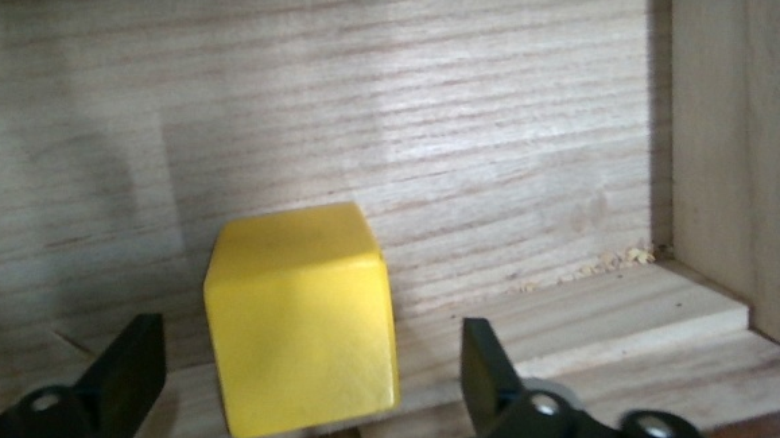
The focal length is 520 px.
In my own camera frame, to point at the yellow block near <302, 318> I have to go up.
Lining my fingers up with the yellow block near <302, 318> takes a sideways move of 0.3 cm left.
